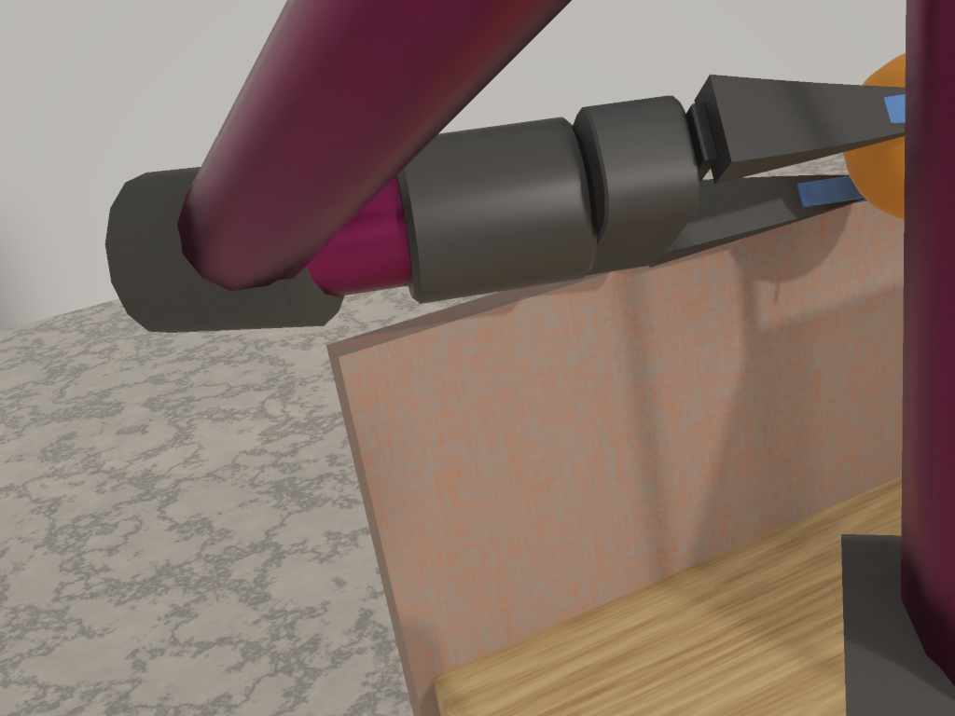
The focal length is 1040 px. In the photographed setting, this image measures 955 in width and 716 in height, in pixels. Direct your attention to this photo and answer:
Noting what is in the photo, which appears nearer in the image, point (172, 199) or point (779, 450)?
point (172, 199)

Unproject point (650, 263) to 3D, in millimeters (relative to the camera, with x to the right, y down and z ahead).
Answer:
(79, -43, 476)

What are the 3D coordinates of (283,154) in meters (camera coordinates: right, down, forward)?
(-0.054, -0.057, 0.290)

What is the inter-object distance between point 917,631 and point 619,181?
23.8 cm

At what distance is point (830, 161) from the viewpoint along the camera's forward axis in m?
4.487

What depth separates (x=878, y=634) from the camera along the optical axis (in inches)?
7.89

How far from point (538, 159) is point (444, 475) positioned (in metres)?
0.174

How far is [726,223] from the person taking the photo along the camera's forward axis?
19.63 inches

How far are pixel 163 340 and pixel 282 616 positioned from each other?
6.296ft

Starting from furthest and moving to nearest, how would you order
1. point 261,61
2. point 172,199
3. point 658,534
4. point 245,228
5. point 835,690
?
point 658,534 → point 835,690 → point 172,199 → point 245,228 → point 261,61

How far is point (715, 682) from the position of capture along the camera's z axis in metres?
0.511

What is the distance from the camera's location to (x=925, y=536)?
18.1 cm

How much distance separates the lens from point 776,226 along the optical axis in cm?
50.5

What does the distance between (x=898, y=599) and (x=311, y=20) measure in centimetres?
17.9

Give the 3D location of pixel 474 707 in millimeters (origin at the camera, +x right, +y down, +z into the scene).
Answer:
(-2, 175, 523)

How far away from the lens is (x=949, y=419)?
161 millimetres

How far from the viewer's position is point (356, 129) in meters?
0.263

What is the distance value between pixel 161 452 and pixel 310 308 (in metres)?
2.579

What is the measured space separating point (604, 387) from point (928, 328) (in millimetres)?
382

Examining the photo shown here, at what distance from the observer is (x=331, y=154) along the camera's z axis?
27.9cm

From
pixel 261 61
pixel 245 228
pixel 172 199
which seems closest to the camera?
pixel 261 61

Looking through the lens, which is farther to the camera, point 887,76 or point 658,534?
point 658,534

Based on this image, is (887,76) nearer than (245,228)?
No
